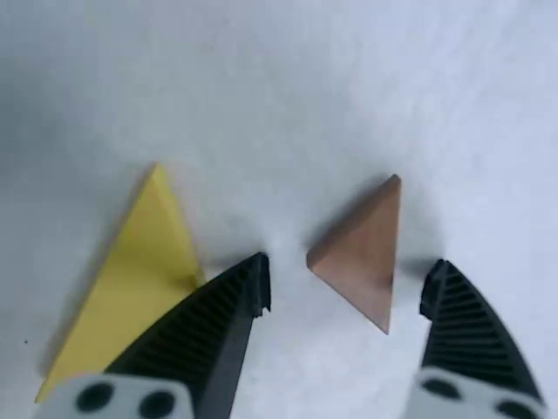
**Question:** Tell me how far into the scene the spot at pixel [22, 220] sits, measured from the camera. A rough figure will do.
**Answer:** around 11 centimeters

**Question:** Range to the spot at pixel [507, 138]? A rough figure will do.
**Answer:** around 10 centimeters

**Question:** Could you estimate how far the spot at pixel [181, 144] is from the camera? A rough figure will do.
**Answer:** around 10 centimeters

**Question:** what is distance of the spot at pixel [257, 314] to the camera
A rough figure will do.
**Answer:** around 11 centimeters

